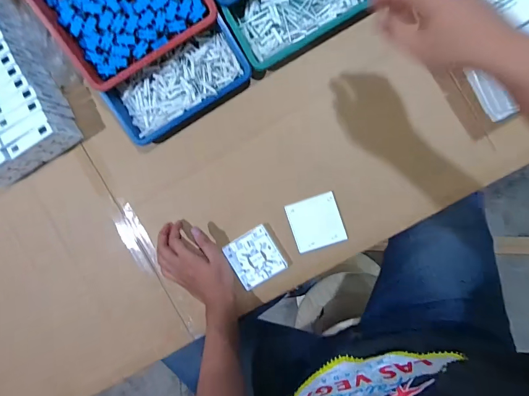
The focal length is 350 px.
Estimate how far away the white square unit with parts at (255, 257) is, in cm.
61.8
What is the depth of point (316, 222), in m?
0.601
